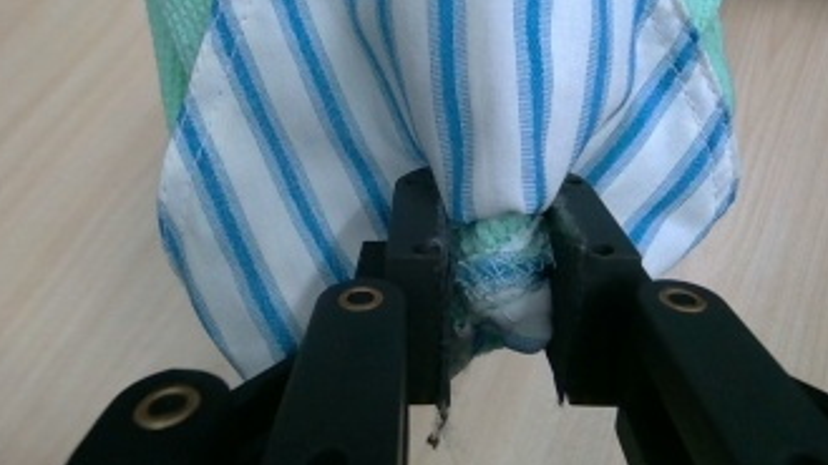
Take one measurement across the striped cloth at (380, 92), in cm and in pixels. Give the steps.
Actual size ≈ 9.5 cm
Edges: (168, 146), (688, 16)
Size in pixels = √((688 - 168)² + (146 - 16)²) = 536 px
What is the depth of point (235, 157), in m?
0.10
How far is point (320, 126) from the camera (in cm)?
10.1
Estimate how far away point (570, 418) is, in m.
0.22
